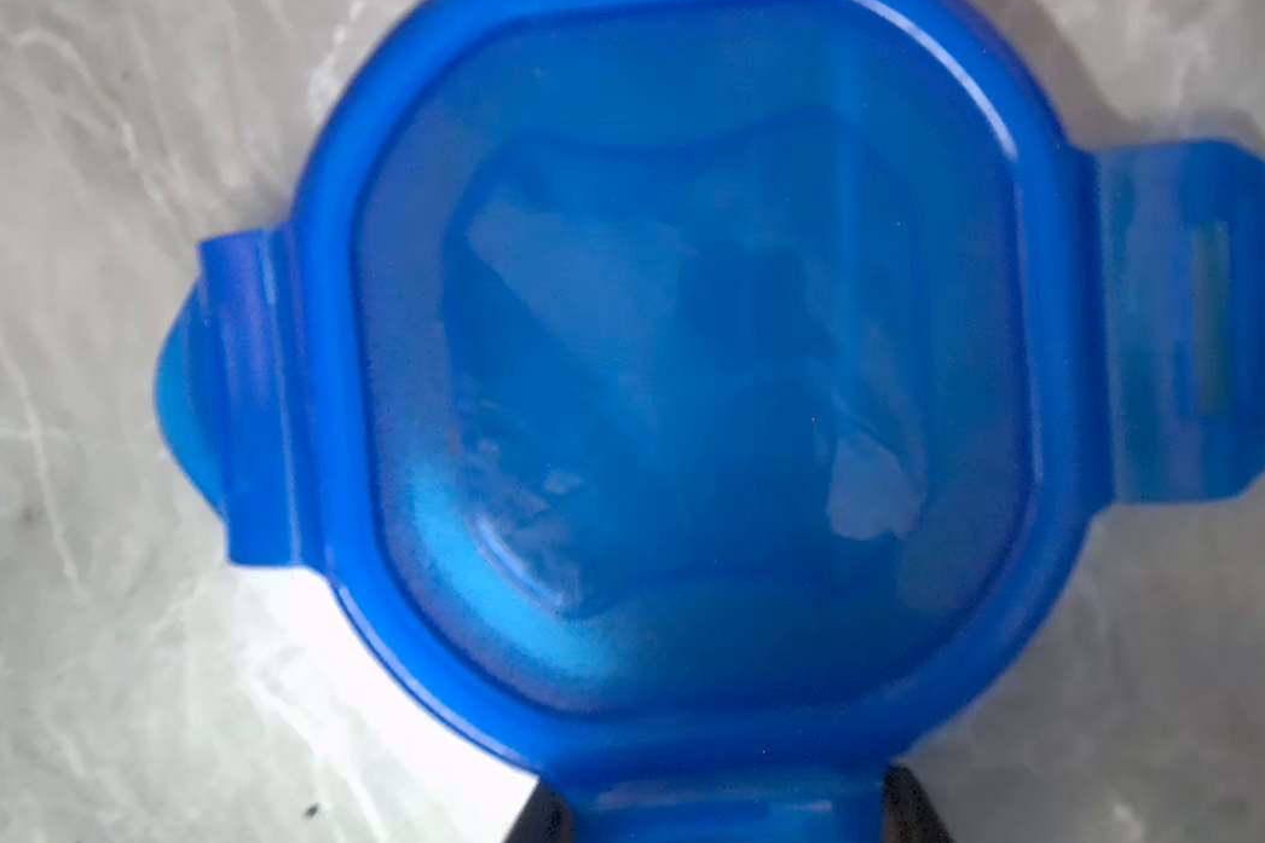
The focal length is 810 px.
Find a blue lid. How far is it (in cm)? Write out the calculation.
Pixel: (733, 469)
Opposite edges: (399, 28), (1036, 624)
Span in pixels = sqrt((1036 - 399)**2 + (624 - 28)**2) = 872 px
Actual span ~ 8.5 cm
Distance from the camera = focal length * actual span / span in pixels = 810 * 8.5 / 872 = 7.9 cm
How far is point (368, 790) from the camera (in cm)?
10.5
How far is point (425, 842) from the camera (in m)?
0.105
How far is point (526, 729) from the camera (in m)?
0.086
